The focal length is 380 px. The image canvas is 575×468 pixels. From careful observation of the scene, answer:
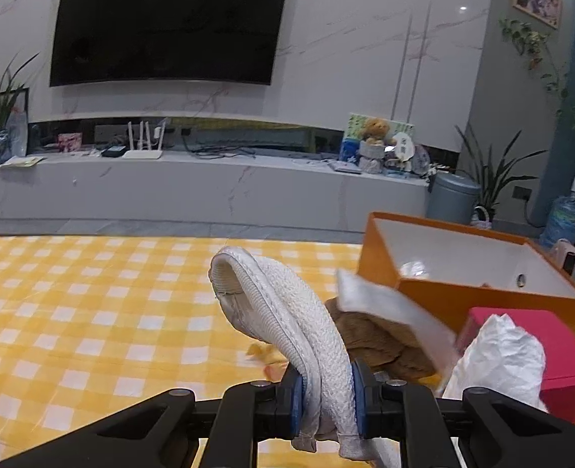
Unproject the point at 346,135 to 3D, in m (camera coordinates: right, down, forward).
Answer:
(0.313, -0.550, 1.991)

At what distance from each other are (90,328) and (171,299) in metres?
0.121

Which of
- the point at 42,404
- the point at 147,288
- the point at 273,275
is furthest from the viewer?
the point at 147,288

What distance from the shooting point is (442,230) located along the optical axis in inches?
21.56

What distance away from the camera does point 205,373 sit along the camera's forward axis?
369 millimetres

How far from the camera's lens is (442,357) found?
0.290 m

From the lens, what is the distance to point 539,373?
0.501 feet

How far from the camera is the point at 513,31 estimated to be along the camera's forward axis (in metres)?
1.797

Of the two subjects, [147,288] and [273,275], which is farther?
[147,288]

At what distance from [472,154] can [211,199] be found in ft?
5.002

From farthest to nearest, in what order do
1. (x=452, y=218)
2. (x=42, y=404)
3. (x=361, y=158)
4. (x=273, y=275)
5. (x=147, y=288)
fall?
1. (x=361, y=158)
2. (x=452, y=218)
3. (x=147, y=288)
4. (x=42, y=404)
5. (x=273, y=275)

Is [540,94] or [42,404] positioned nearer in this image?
[42,404]

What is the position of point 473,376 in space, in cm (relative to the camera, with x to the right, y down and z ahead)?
(9.9, 7.5, 17.2)

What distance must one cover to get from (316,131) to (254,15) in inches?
28.82

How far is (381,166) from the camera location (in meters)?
1.953

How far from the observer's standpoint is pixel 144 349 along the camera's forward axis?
39.0 cm

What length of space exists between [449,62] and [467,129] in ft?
1.421

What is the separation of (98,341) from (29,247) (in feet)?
1.082

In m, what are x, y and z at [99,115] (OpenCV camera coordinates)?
(-1.050, -0.678, 1.815)

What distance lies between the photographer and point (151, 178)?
5.719 ft

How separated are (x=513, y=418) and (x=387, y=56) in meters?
2.110

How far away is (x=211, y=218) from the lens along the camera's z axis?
1.854 m

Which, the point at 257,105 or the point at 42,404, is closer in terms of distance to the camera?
the point at 42,404
